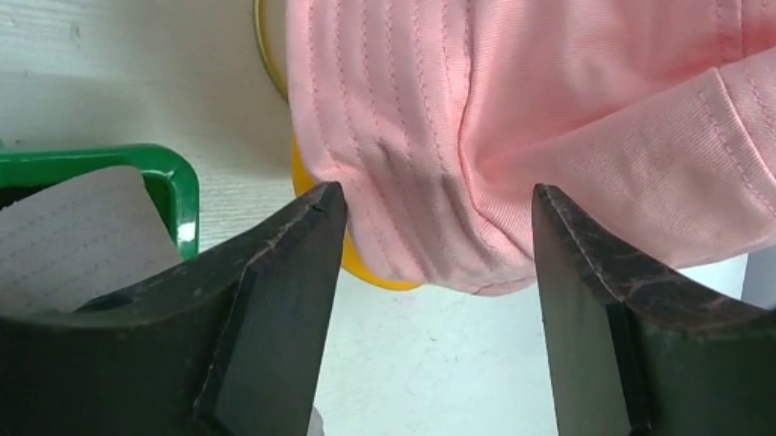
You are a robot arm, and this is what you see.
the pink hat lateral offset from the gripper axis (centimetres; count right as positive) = +8
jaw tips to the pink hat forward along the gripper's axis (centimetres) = 4
